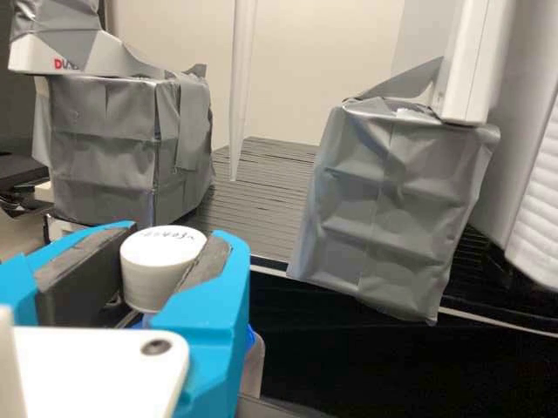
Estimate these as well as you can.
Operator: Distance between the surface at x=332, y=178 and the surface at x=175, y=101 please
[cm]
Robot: 14 cm
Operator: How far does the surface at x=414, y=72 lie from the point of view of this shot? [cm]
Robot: Estimated at 25 cm.
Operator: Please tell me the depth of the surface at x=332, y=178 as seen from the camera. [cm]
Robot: Approximately 22 cm.
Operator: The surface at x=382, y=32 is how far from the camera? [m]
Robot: Estimated at 0.69 m.
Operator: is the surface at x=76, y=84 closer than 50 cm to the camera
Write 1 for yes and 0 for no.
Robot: 1
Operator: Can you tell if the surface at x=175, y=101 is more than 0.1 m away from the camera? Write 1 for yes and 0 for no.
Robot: 1
